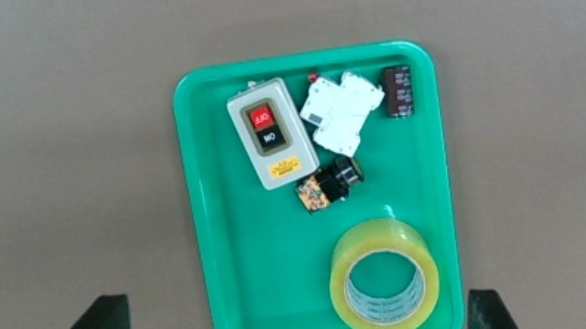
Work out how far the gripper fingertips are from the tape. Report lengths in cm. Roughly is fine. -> 42 centimetres
